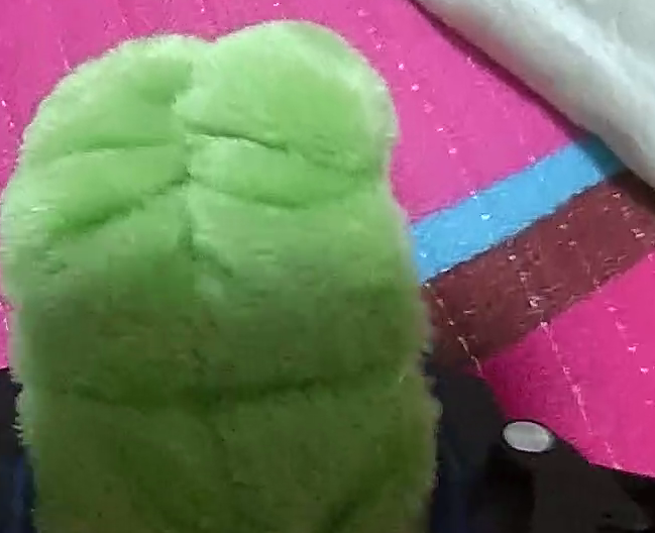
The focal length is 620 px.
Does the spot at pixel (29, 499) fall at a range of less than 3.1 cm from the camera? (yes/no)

no

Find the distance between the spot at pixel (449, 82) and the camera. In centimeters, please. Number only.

13.3

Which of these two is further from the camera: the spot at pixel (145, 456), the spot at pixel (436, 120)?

spot at pixel (436, 120)

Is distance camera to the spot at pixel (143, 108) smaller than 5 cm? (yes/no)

no

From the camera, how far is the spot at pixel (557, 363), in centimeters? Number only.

12.6

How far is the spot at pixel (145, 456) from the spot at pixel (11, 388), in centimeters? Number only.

3.2

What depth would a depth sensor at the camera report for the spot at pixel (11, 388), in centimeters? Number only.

8.7

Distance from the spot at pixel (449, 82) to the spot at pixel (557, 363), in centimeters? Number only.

6.6

